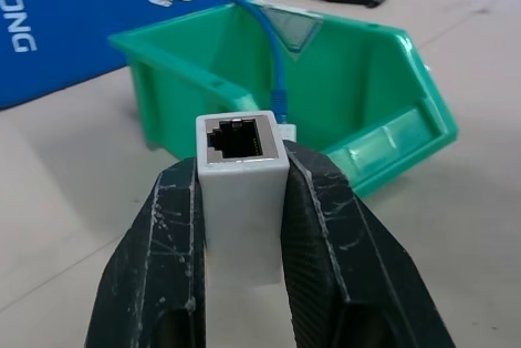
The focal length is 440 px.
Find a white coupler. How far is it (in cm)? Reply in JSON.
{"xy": [241, 196], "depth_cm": 8.5}
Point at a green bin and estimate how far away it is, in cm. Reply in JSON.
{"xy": [387, 137], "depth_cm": 20.5}
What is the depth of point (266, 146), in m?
0.087
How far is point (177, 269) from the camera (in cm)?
6.1
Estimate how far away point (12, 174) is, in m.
0.286
